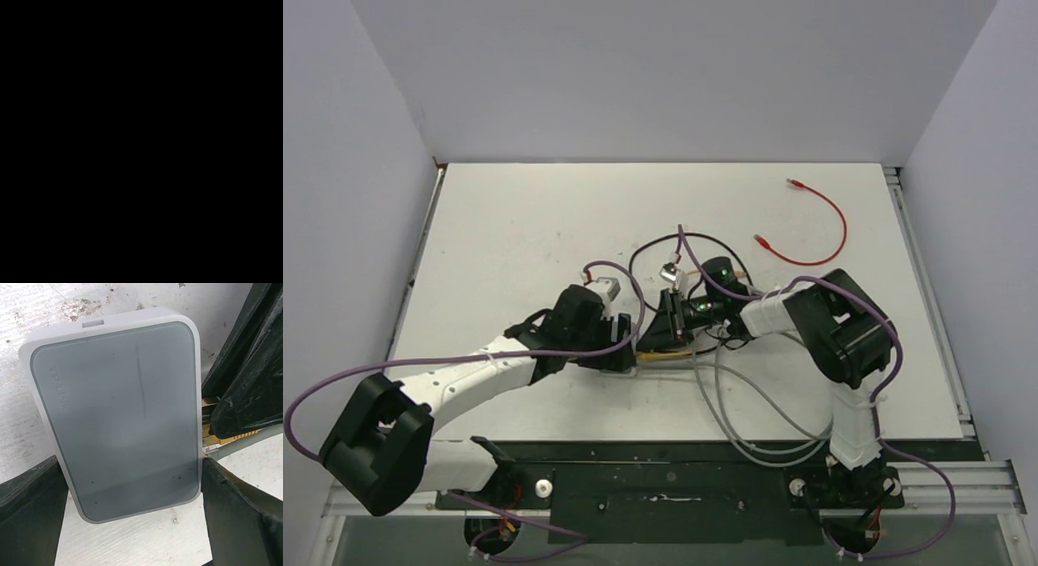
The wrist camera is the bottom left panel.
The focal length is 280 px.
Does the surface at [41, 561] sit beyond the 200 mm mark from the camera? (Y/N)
N
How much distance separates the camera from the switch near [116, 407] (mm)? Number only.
119
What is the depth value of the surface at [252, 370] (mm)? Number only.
114
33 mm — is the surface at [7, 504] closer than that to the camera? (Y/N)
N
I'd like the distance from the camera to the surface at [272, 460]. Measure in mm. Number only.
239
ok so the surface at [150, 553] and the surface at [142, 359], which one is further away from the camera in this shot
surface at [150, 553]
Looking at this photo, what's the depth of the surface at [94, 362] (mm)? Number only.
108
